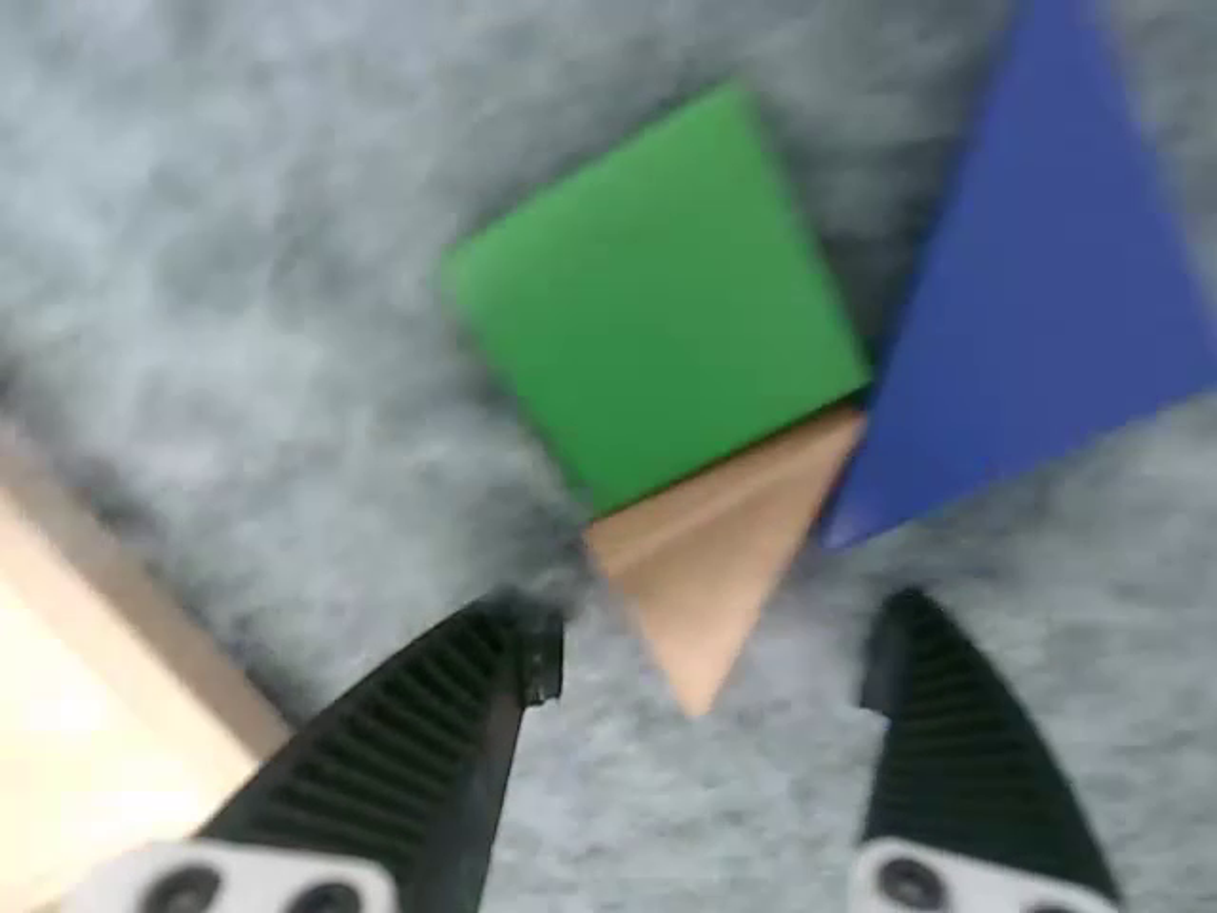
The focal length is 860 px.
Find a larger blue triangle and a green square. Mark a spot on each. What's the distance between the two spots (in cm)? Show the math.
Larger blue triangle: pixel (1058, 324), depth ≈ 8.7 cm
Green square: pixel (653, 303), depth ≈ 9.0 cm
Gap across the image ≈ 4.1 cm
Depth gap = 9.0 - 8.7 = 0.3 cm
Distance = sqrt(gap across the image^2 + depth gap^2) = sqrt(4.1^2 + 0.3^2) = 4.1 cm
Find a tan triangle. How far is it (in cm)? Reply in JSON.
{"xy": [698, 552], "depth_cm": 10.4}
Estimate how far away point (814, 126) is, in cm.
9.2
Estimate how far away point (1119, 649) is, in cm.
11.8
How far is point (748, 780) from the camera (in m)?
0.130
